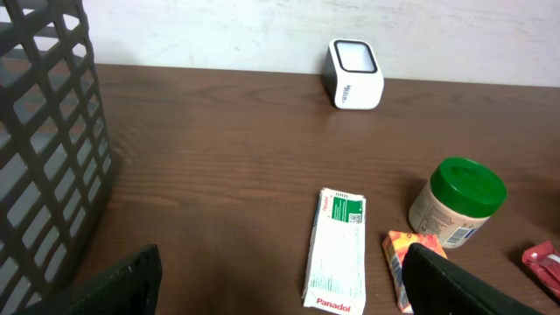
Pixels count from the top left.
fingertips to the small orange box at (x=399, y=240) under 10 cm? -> no
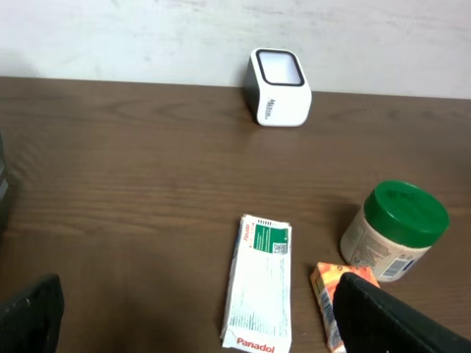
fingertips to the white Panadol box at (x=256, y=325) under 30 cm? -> yes
